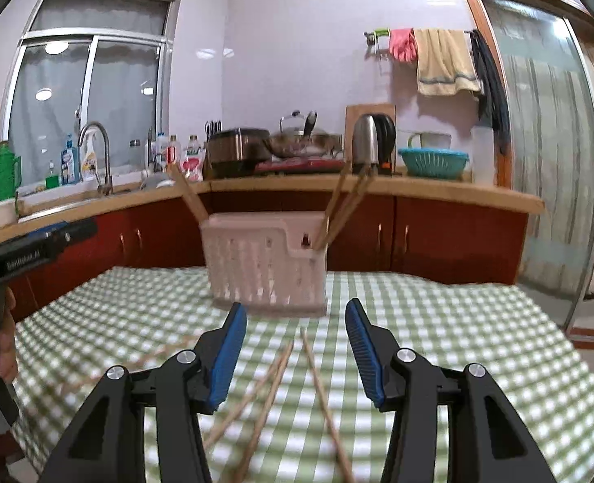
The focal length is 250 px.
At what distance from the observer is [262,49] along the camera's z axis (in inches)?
50.12

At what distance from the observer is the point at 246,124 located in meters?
1.494

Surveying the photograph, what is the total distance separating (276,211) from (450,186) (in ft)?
1.763

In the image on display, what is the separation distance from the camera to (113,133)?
1.115 metres

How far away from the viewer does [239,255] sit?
343 millimetres

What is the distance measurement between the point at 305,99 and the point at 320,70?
0.634 ft

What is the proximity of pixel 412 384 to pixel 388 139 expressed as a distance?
2.680ft

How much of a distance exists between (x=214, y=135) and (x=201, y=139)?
0.900 feet

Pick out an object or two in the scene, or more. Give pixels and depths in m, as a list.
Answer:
- table (476, 338): 0.266 m
- pale utensil basket (266, 272): 0.344 m

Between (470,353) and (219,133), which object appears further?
(219,133)

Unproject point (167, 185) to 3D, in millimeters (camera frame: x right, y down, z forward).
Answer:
(-533, -233, 915)

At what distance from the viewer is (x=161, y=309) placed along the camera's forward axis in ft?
1.243

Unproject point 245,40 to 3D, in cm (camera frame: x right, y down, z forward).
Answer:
(-35.5, -141.6, 131.6)

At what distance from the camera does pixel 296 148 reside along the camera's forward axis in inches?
36.79

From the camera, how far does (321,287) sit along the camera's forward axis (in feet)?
1.141

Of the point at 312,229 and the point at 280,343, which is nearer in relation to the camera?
the point at 280,343

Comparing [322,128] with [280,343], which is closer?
[280,343]

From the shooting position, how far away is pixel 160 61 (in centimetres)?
117.4
